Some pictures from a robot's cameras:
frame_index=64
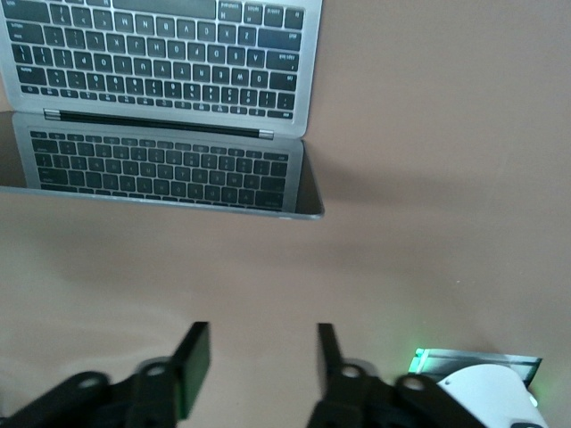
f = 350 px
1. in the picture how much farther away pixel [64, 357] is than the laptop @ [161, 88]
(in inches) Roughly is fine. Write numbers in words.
Six inches.
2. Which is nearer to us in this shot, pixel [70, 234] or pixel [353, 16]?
Pixel [353, 16].
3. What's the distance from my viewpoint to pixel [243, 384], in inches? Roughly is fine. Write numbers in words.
Twenty-one inches.
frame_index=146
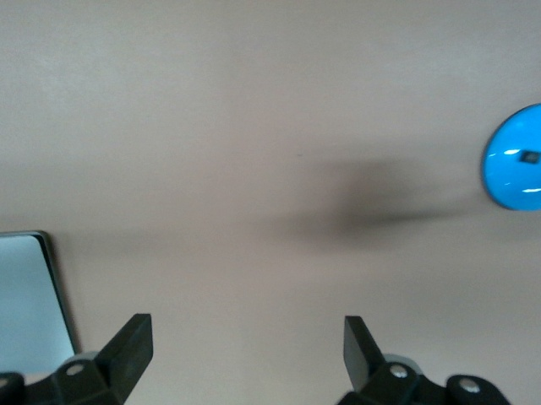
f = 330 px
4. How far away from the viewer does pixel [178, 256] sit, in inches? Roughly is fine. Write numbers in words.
Seventeen inches.
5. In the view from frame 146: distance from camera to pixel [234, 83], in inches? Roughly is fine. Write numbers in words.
Fifteen inches.
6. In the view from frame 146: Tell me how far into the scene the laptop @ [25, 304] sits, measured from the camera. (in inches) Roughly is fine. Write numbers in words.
Seventeen inches.
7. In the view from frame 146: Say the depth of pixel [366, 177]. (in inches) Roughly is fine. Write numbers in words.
Sixteen inches.
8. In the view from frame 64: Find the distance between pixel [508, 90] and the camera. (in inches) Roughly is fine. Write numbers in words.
Fourteen inches.
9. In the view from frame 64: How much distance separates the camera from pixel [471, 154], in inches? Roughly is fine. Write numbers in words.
Fifteen inches.
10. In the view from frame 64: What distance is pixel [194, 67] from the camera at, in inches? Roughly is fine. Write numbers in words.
Thirteen inches.
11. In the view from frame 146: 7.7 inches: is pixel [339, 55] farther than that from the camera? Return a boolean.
True
